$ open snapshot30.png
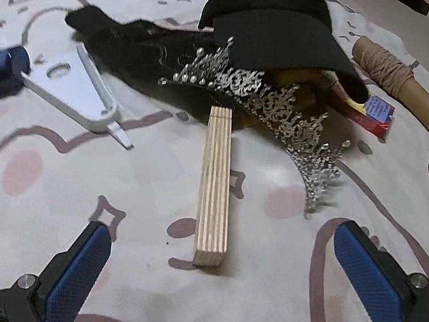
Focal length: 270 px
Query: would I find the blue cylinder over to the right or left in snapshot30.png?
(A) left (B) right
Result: A
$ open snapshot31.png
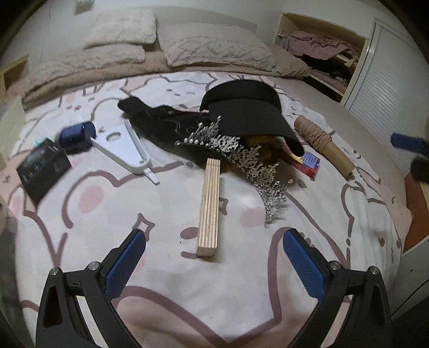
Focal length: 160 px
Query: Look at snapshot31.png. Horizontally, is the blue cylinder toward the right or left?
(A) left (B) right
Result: A
